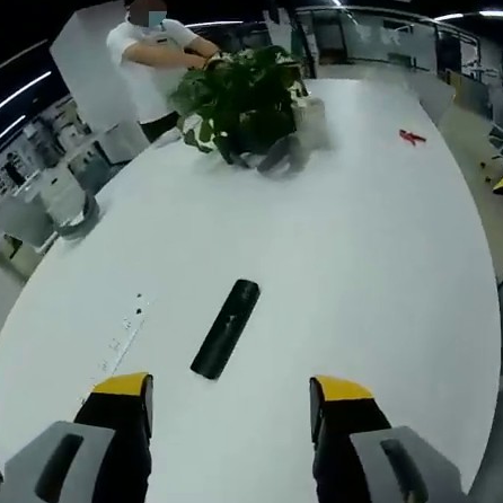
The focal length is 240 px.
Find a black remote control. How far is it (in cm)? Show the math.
Position in the image: (227, 328)
Opposite edges: (213, 321), (240, 336)
Size in pixels = √((240 - 213)² + (336 - 321)²) = 31 px
Real size ≈ 4.2 cm
Distance = focal length · real size / size in pixels = 240 · 4.2 / 31 = 32.5 cm
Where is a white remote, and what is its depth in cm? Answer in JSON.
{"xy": [122, 336], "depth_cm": 36.3}
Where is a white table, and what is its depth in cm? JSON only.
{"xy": [355, 239], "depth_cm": 35.4}
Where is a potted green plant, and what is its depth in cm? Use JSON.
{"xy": [244, 98], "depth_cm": 46.0}
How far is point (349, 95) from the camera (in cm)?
81.2
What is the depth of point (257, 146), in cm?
50.1
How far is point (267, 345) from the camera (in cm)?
29.4
